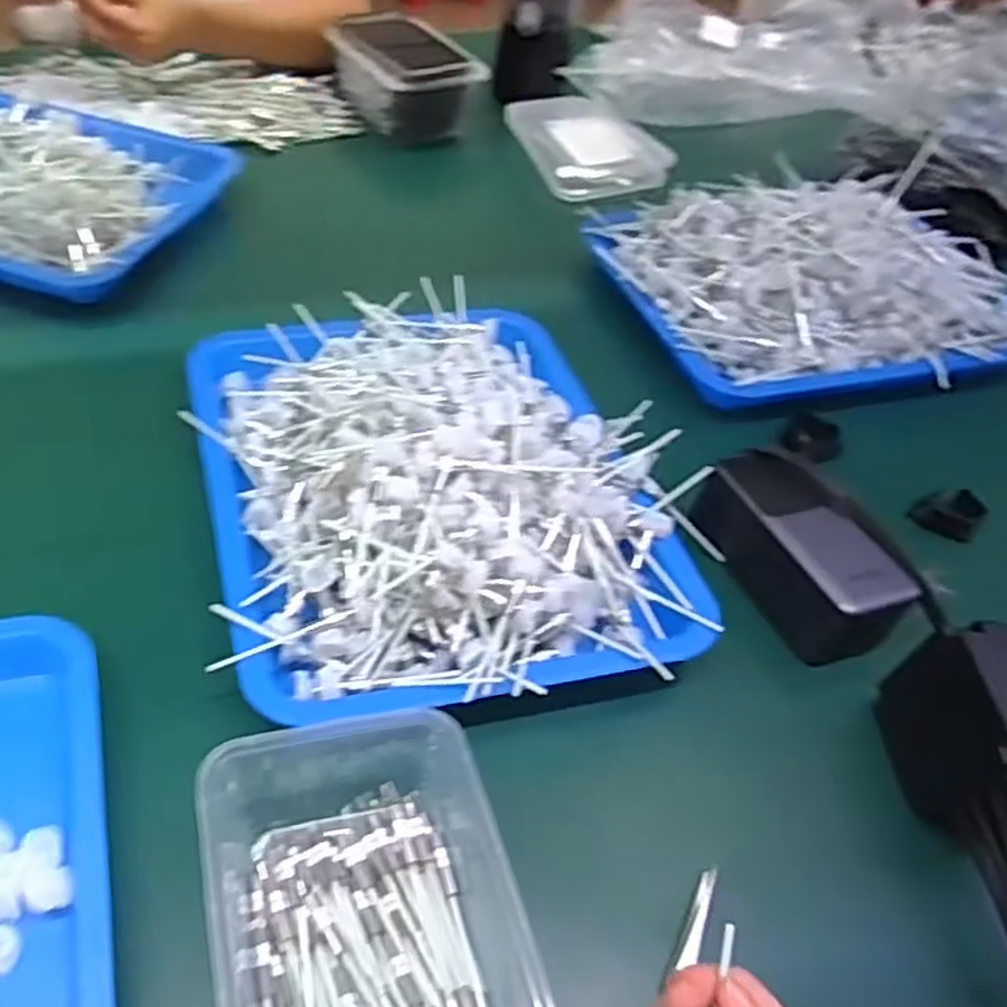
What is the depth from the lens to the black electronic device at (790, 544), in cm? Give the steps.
Edge pixels: (718, 461), (882, 643)
Actual size across the view ≈ 14.5 cm
Size in the image = sqrt((882 - 718)^2 + (643 - 461)^2) = 245 px
Focal length ≈ 820 px
Distance = focal length * actual size / size in the image = 820 * 14.5 / 245 = 48.5 cm
